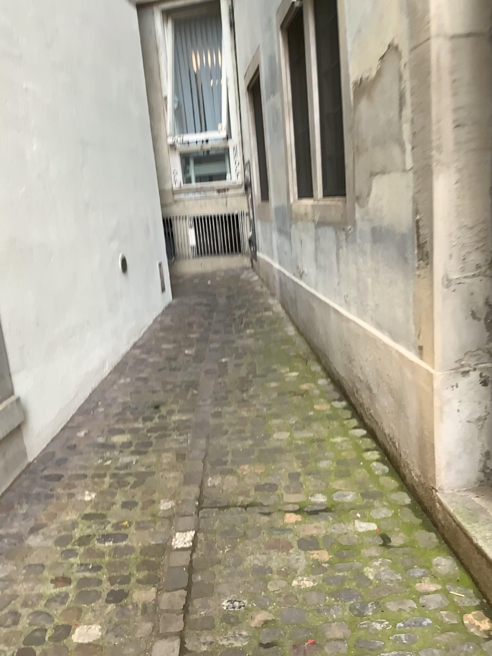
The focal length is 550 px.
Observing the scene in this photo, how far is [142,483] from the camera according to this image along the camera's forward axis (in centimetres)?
258

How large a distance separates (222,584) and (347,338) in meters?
1.56

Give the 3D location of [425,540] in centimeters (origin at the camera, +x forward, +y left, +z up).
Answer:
(208, -67, -80)

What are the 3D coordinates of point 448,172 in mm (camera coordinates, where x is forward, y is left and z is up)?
(1844, -680, 523)

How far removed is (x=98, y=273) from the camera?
12.9 feet

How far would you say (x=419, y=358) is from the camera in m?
2.18

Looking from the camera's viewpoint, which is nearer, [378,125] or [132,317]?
[378,125]

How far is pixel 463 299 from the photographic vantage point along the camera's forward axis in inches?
75.3

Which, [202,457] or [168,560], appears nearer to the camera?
[168,560]

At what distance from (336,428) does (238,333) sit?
1.80 meters

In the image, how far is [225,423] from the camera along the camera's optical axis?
309 centimetres

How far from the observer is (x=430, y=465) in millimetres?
2150

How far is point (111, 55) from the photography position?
15.2 feet

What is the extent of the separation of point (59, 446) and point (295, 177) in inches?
104

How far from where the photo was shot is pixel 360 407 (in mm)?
3054

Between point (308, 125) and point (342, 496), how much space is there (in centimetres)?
261

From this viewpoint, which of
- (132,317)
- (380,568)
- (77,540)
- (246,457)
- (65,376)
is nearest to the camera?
(380,568)

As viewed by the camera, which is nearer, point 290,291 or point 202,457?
point 202,457

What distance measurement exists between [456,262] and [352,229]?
3.33ft

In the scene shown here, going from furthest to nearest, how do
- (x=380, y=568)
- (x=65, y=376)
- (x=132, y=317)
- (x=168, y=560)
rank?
(x=132, y=317) → (x=65, y=376) → (x=168, y=560) → (x=380, y=568)

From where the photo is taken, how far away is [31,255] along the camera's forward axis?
9.72ft

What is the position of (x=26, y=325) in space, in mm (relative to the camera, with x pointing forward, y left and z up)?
(2879, 1151, 15)

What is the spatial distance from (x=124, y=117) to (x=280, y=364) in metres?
2.71
